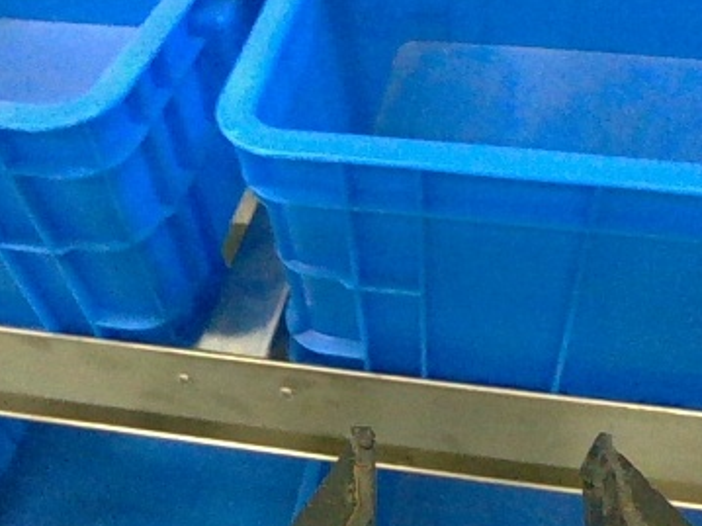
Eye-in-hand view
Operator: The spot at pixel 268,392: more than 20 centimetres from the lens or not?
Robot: yep
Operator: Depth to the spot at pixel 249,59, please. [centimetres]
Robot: approx. 32 centimetres
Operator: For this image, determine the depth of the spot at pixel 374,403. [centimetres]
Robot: approx. 40 centimetres
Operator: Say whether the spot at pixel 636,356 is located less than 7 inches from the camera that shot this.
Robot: nope
